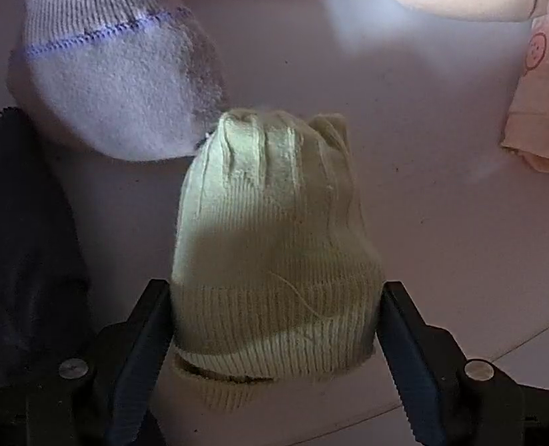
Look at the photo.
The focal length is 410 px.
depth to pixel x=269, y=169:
9.8 centimetres
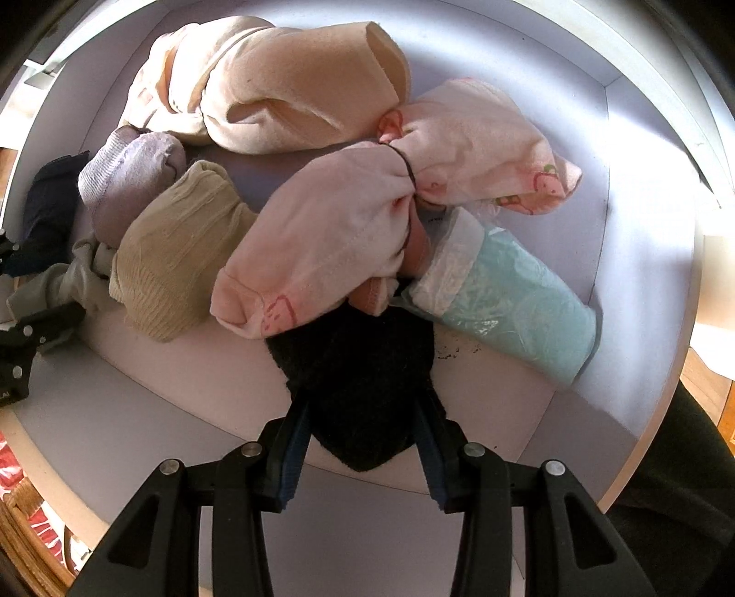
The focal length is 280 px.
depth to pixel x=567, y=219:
17.1 centimetres
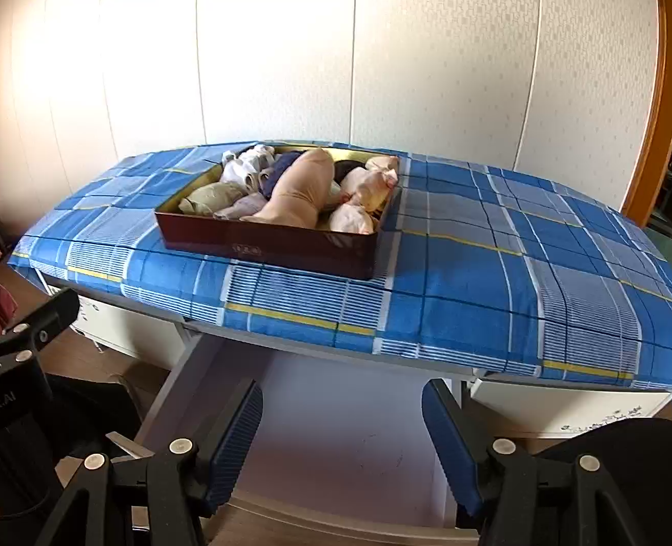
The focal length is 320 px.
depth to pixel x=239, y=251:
34.0 centimetres
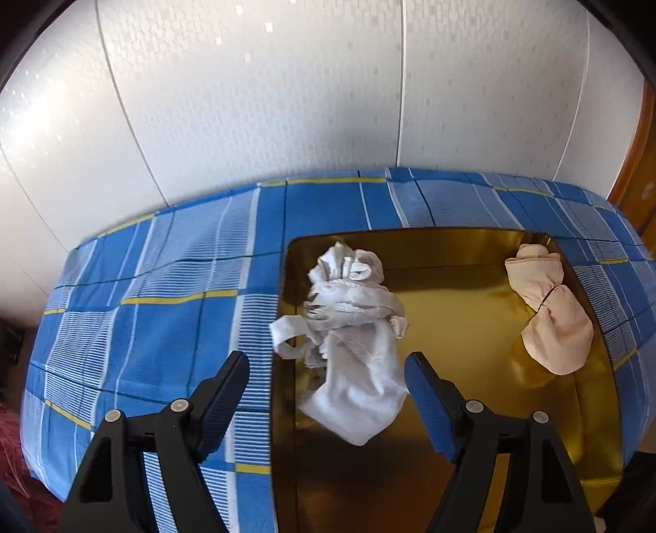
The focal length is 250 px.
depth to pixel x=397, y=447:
15.0 centimetres
